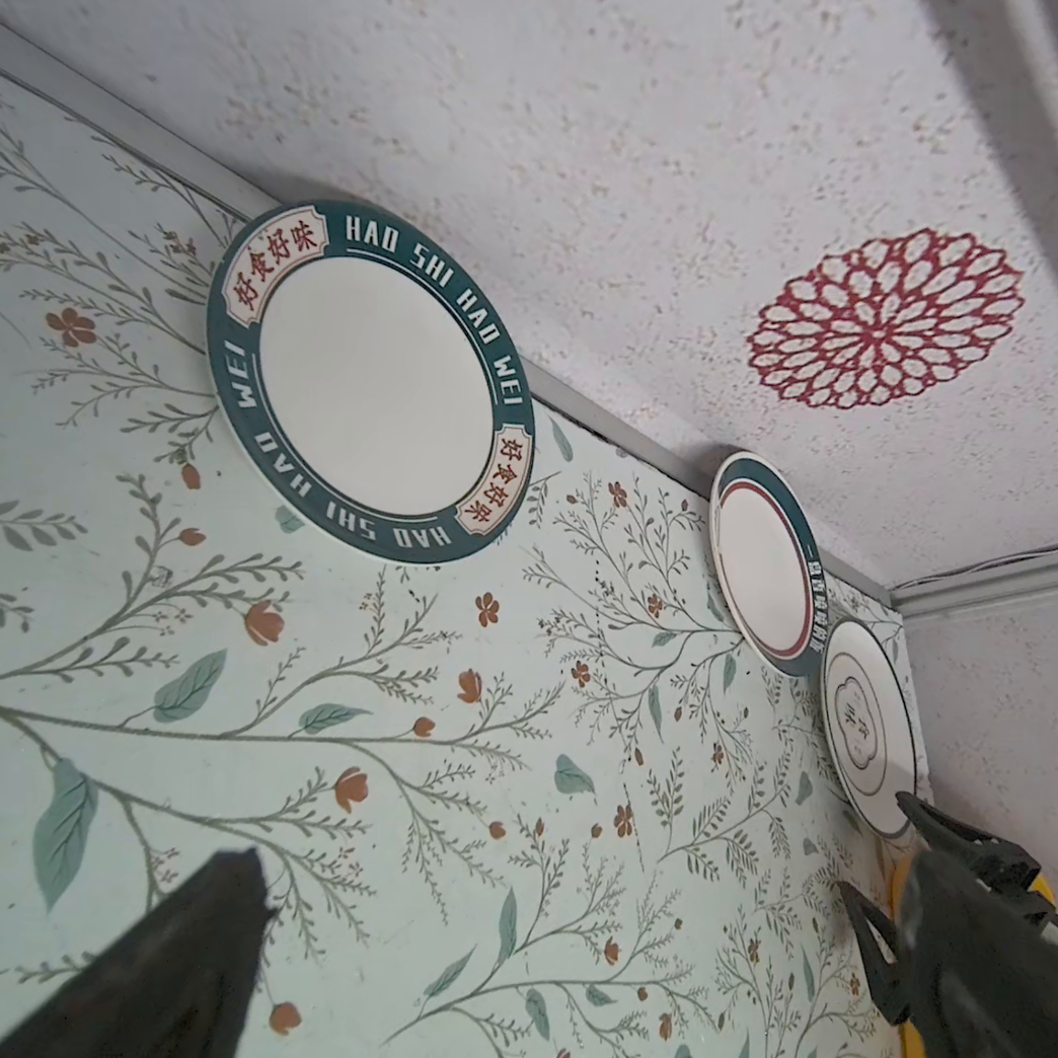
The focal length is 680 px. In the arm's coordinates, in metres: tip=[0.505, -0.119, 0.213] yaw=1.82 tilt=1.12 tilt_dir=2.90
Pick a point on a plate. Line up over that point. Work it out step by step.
Plate: pixel (364, 351)
Spot straight below the gripper: (138, 874)
Error right in the image ≈ 0.044 m
Error up in the image ≈ 0.222 m
Image right, in the arm's axes = (cos(yaw), sin(yaw)) = (cos(1.82), sin(1.82)) = (-0.247, 0.969)
Image up, in the arm's axes = (-sin(yaw), cos(yaw)) = (-0.969, -0.247)
Move = error right × image right + error up × image up = 0.044 × (-0.247, 0.969) + 0.222 × (-0.969, -0.247) = (-0.226, -0.012) m
Target = tip + move = (0.505, -0.119) + (-0.226, -0.012) = (0.279, -0.131) m
Length of the move = √((-0.226)² + (-0.012)²) = 0.226 m
Lined up before moving (within 0.02 m)? 0.226 ≥ 0.02, so no
